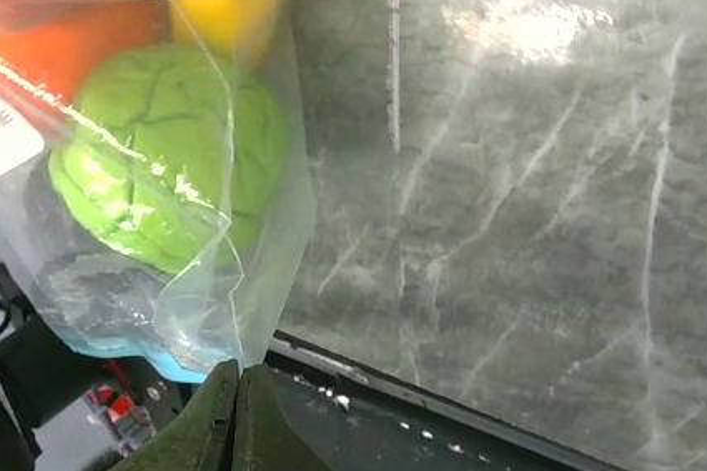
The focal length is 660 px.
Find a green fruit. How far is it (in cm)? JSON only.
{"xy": [142, 172], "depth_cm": 17.5}
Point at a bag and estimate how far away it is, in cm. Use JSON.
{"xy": [93, 55], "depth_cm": 17.8}
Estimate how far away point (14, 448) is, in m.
0.382
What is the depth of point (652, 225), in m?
0.181
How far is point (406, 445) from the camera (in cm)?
30.2
